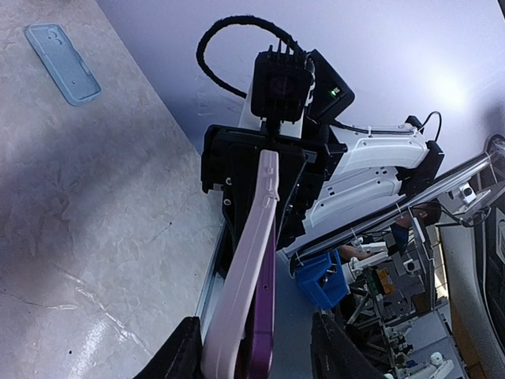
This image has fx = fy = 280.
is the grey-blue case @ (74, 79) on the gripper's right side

No

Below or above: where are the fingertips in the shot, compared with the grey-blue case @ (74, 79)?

Below

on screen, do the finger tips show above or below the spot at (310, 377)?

Above

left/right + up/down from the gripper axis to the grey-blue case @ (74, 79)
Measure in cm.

25.4 left, then 8.8 up

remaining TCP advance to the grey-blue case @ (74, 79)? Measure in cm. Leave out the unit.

29.4

